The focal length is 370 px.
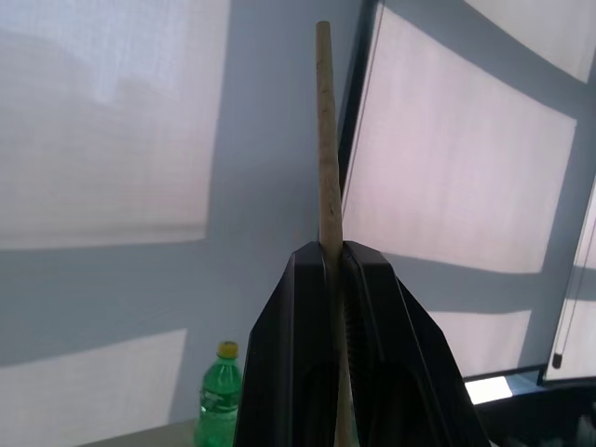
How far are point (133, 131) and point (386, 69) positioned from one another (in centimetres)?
56.6

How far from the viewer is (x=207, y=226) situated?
72.6 cm

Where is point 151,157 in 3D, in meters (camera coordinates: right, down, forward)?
(-0.264, -0.118, 0.655)

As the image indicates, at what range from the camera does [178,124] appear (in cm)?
66.1

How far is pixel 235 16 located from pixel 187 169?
0.288 meters

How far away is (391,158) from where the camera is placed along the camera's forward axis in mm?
908

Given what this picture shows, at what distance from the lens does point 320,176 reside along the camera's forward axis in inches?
4.13

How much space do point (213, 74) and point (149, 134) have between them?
15.9 cm

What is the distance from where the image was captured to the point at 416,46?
859 mm

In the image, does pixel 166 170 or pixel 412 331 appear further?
pixel 166 170

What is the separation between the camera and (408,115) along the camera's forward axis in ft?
2.944

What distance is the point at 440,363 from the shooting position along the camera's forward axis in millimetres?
63

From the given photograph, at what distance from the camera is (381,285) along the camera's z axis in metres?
0.073

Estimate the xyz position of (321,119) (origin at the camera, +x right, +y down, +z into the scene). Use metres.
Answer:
(0.007, -0.031, 0.110)

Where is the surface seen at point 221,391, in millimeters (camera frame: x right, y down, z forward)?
(-112, 242, 525)

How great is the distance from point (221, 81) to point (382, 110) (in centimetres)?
38.8

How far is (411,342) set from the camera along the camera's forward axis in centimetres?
6.3

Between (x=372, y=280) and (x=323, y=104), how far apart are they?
0.062 meters

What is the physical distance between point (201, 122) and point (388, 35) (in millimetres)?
474
